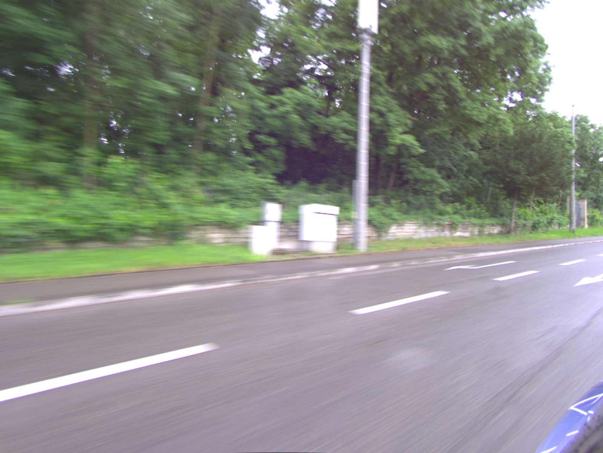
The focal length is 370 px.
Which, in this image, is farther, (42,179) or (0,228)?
(42,179)

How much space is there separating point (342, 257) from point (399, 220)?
308 inches

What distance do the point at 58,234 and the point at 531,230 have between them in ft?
116

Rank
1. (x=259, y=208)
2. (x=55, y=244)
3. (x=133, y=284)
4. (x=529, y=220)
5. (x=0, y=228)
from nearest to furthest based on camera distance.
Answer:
(x=133, y=284)
(x=0, y=228)
(x=55, y=244)
(x=259, y=208)
(x=529, y=220)

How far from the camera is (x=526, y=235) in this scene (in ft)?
93.2

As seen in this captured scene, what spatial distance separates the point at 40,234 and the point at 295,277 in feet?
22.5

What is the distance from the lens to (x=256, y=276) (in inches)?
365

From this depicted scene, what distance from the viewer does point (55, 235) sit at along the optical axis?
9.91 meters

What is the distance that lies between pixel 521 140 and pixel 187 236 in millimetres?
26011

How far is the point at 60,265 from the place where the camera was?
865 cm

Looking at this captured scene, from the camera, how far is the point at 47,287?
7.34 metres

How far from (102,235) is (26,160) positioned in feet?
13.8

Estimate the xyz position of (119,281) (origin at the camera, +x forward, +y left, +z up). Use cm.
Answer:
(810, 404, -118)

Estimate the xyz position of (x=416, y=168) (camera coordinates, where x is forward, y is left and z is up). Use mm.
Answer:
(21945, -6583, 3199)

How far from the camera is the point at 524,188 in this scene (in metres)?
28.5

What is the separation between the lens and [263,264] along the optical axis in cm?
1158

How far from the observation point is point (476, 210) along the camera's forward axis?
27.5 m

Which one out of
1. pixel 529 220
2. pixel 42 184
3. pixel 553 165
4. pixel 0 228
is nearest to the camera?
pixel 0 228

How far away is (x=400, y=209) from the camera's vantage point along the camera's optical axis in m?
22.9

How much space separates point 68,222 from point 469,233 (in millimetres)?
23908

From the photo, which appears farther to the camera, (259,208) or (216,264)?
(259,208)

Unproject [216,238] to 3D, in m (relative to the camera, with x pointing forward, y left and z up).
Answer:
(13.38, 3.08, -0.40)

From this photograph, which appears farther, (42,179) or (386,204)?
(386,204)
